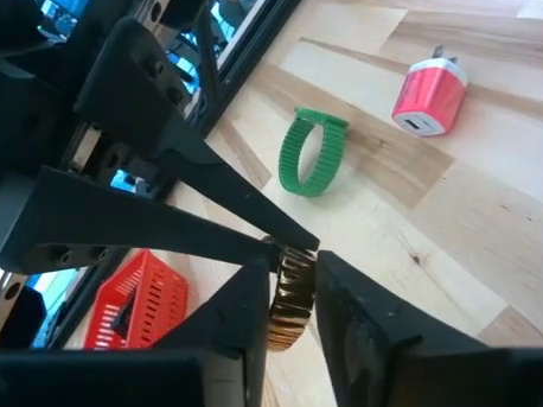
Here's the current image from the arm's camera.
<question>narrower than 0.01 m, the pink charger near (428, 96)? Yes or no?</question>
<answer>no</answer>
